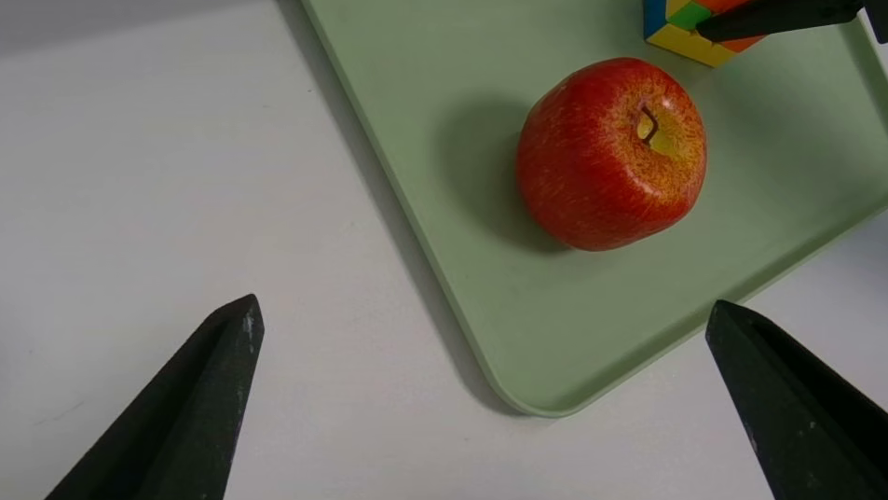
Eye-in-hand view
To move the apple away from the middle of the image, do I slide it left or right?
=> right
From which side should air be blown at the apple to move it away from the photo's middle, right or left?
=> left
